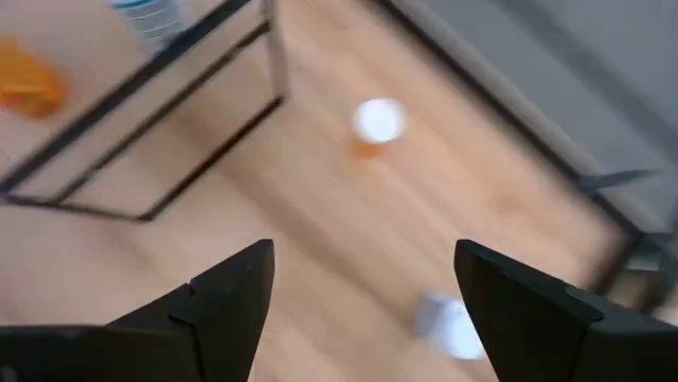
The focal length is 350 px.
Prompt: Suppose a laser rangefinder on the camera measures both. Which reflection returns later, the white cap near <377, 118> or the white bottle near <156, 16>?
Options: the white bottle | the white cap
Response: the white cap

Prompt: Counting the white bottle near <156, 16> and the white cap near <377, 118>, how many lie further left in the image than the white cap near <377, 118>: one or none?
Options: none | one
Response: one

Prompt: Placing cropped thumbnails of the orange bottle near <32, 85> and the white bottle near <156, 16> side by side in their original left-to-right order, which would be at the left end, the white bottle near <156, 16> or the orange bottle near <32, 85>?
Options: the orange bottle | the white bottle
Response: the orange bottle

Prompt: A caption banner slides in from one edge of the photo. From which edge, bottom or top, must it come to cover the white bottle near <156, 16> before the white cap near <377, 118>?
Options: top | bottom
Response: top

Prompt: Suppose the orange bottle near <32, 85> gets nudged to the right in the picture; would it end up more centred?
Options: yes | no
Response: yes

